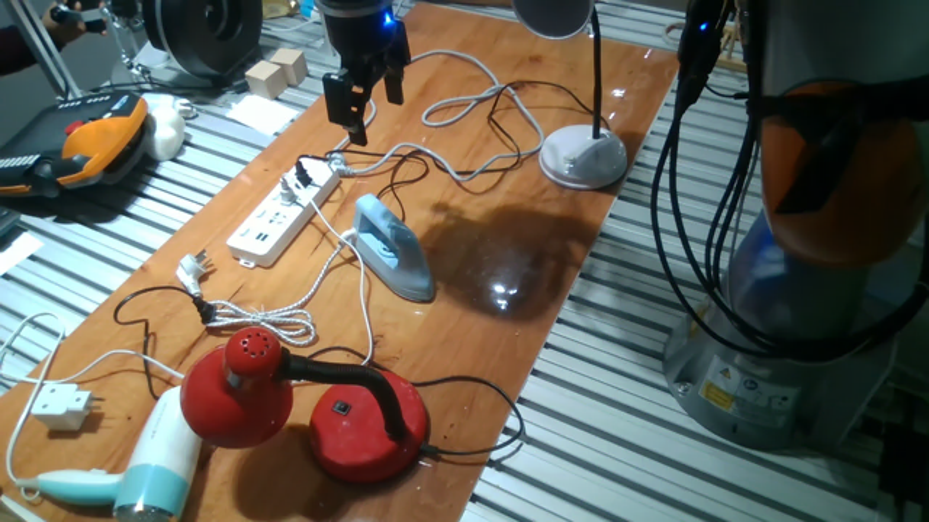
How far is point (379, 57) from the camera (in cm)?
77.3
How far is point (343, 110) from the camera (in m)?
0.74
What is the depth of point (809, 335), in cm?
64.9
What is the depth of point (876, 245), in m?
0.49
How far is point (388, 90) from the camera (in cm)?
85.3
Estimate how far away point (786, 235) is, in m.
0.52
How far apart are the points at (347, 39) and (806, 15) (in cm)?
44.8
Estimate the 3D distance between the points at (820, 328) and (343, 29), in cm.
57.0
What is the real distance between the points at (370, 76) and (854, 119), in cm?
49.0
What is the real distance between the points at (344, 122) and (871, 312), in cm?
58.1
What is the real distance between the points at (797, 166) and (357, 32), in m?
0.45
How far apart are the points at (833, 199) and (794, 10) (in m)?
0.14
